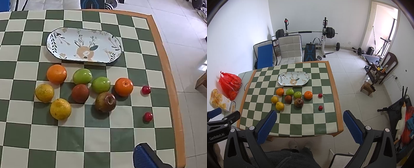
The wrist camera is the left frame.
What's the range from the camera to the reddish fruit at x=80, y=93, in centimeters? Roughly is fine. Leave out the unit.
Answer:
53
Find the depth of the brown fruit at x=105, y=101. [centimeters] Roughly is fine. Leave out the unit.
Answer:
53
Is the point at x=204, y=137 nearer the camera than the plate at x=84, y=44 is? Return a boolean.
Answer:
False
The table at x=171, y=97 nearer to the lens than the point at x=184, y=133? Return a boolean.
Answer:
True
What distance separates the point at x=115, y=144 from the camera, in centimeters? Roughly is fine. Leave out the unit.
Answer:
53
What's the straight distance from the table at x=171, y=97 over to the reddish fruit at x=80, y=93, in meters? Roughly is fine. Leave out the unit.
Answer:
0.36
